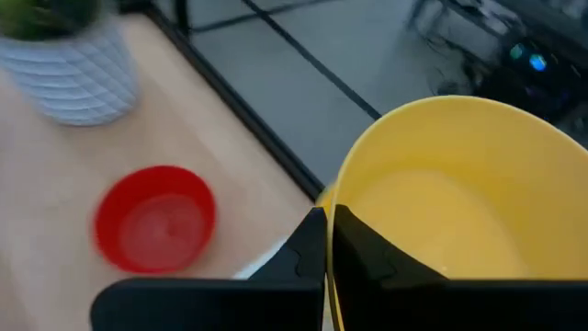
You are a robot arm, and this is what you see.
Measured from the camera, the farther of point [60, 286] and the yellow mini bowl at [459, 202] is point [60, 286].
